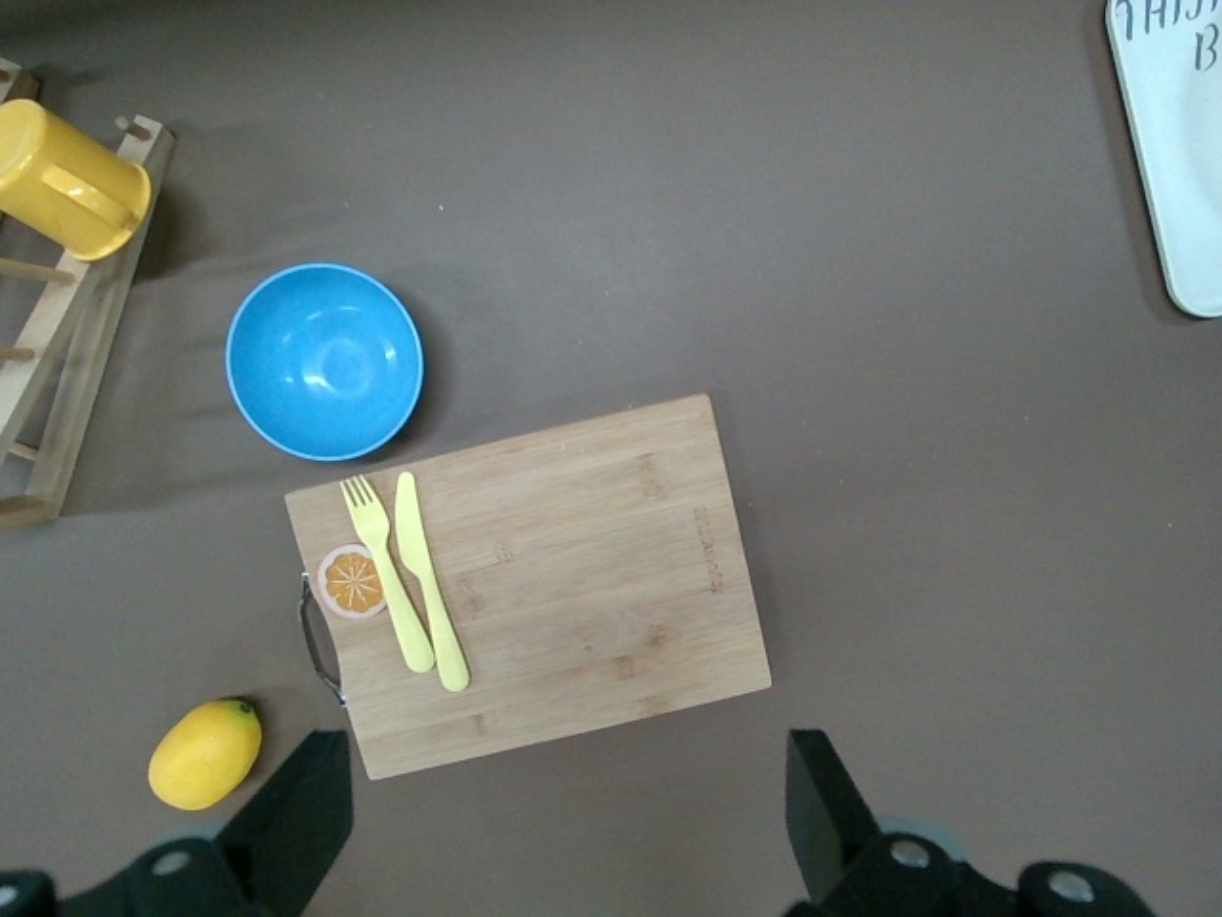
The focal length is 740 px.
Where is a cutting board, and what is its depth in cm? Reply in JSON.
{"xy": [587, 543], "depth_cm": 56.5}
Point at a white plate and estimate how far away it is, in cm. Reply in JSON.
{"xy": [1165, 39], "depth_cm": 54.9}
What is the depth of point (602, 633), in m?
0.574
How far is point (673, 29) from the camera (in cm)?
53.9
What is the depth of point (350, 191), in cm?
54.4
